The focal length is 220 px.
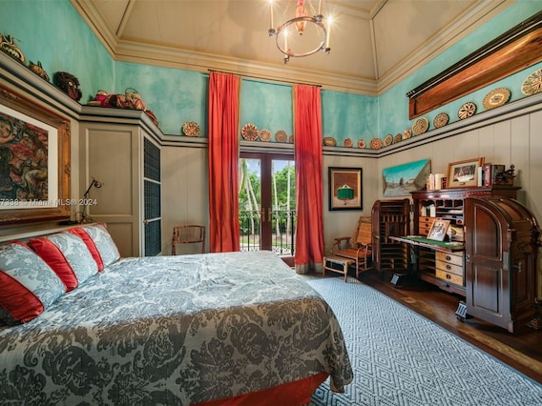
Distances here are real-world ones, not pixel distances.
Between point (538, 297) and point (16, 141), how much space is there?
5.06 m

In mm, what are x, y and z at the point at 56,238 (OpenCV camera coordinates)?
(-1584, 266, 1679)

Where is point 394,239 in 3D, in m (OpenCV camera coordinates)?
(1.99, 0.59, 3.35)

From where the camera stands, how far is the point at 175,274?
1870 mm

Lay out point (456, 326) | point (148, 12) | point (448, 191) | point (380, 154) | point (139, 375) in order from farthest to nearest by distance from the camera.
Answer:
point (380, 154)
point (148, 12)
point (448, 191)
point (456, 326)
point (139, 375)

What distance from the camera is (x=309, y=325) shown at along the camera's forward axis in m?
1.28

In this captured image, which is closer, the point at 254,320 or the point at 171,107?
the point at 254,320

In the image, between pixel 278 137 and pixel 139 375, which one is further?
pixel 278 137

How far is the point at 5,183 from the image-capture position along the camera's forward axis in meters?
1.67

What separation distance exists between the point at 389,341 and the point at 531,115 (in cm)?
288

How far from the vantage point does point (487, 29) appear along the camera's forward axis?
2.65 meters

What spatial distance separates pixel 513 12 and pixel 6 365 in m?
5.12

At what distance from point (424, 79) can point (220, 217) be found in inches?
164

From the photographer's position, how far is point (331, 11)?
3548 mm

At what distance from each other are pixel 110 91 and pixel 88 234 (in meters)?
2.52

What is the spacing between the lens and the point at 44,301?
1267 millimetres

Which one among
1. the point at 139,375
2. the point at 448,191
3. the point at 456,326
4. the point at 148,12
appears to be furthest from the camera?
the point at 148,12

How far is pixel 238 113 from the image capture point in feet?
12.6

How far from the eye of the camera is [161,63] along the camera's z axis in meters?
3.65

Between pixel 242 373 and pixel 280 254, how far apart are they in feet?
10.6

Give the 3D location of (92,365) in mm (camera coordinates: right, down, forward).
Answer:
(-816, 746, 1029)

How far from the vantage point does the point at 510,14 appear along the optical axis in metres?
2.42

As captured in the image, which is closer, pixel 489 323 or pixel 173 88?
pixel 489 323
